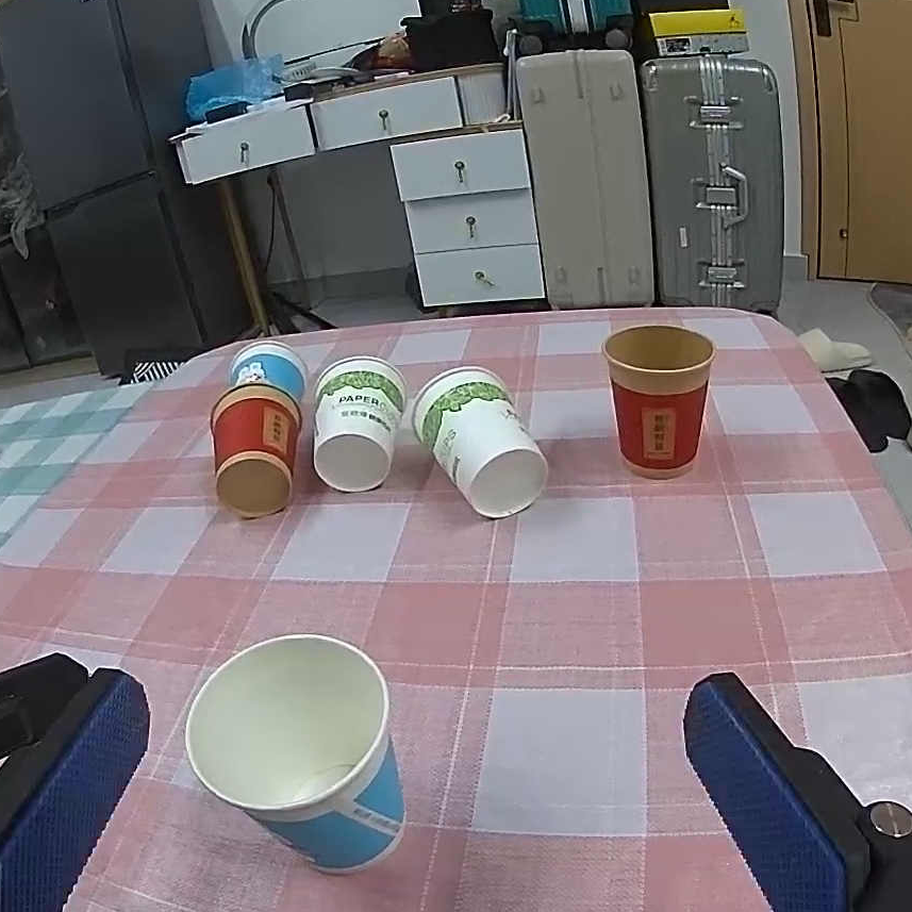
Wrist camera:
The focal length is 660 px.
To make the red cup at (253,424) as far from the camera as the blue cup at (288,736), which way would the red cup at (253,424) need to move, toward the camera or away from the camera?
toward the camera
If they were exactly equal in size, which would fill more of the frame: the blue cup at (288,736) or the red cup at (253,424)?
the blue cup
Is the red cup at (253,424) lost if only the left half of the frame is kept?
no
